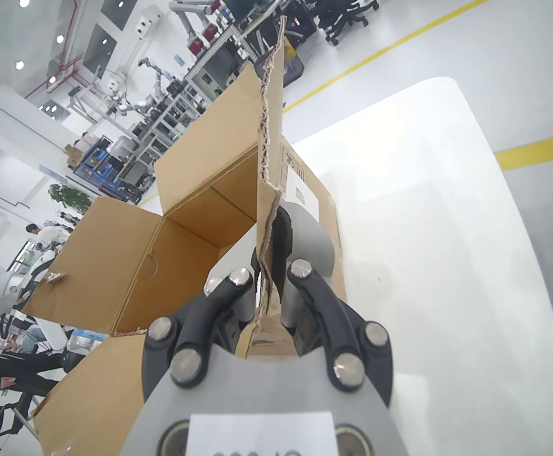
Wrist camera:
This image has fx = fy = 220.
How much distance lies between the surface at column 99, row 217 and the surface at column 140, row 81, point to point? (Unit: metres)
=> about 6.02 m
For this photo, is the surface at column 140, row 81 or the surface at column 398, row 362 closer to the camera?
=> the surface at column 398, row 362
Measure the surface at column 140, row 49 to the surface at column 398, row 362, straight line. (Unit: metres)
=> about 6.29 m
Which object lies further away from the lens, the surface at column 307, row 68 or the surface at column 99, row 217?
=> the surface at column 307, row 68
